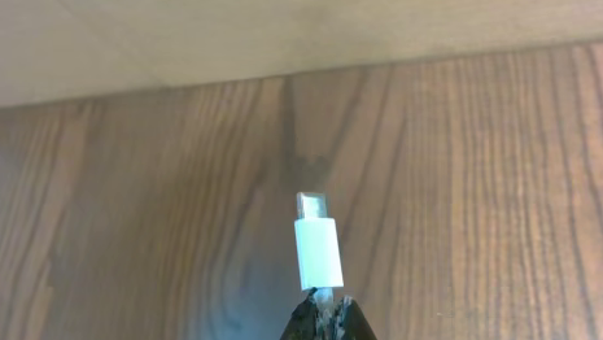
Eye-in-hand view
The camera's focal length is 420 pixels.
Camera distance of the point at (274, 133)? Roughly 31.8cm
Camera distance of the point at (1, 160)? Roughly 43.3cm
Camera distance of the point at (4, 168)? Roughly 42.7cm
